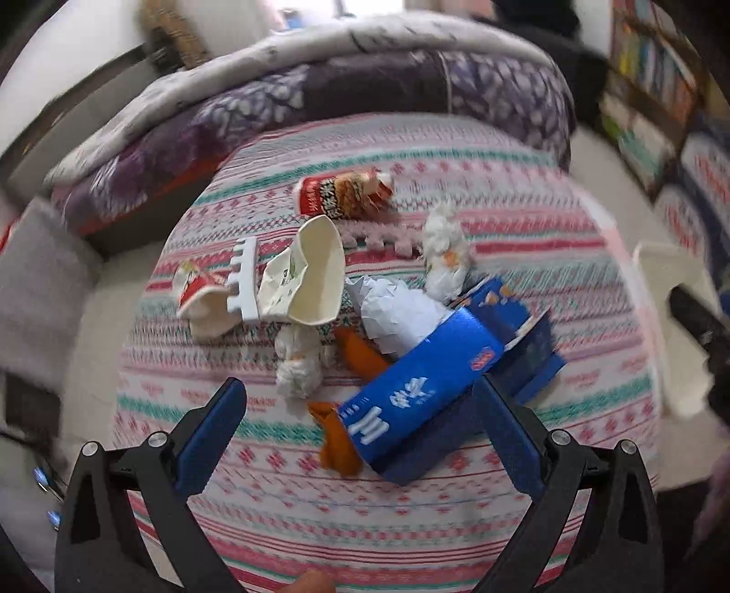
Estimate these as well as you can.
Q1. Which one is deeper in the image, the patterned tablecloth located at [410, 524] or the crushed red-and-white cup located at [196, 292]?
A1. The crushed red-and-white cup

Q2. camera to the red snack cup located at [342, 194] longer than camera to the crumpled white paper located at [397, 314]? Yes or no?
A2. Yes

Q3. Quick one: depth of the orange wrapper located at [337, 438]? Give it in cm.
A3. Approximately 17.4 centimeters

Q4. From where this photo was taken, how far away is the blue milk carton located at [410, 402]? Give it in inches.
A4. Approximately 5.6 inches

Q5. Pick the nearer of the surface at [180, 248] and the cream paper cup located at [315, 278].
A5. The cream paper cup located at [315, 278]

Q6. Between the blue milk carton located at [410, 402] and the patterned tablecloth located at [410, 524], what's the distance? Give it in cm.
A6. Approximately 10.4 centimeters

